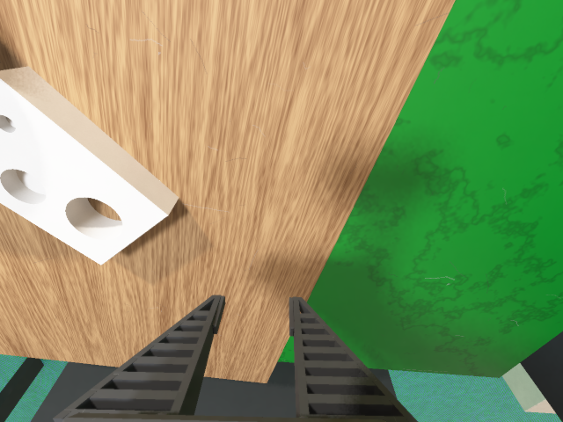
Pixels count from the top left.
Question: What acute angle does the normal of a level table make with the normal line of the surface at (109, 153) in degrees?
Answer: 90°.

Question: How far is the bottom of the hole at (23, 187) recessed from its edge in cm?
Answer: 1.1 cm.

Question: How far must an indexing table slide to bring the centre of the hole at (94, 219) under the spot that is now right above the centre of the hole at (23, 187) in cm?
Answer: 3.9 cm.

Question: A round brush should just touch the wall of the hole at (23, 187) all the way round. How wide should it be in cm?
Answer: 2.3 cm.

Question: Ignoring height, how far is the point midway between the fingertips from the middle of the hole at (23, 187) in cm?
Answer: 14.1 cm.

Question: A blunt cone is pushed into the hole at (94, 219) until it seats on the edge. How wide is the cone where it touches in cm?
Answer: 3.4 cm.

